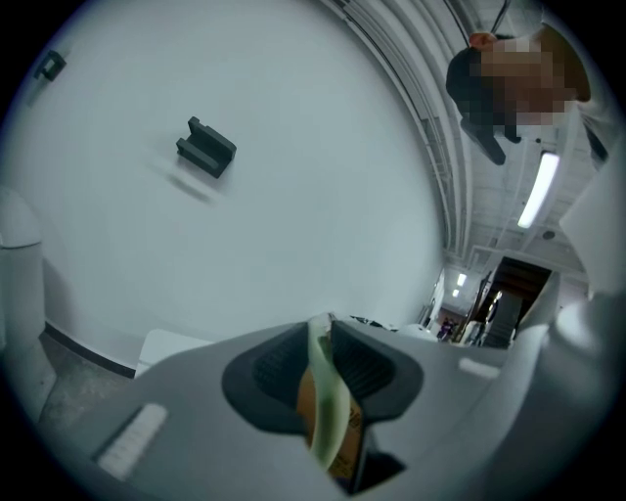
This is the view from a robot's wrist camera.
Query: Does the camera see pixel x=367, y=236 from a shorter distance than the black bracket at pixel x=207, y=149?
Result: nope
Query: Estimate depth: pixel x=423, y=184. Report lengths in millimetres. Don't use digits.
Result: one thousand four hundred five millimetres
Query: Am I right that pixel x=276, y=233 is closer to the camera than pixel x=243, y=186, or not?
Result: nope
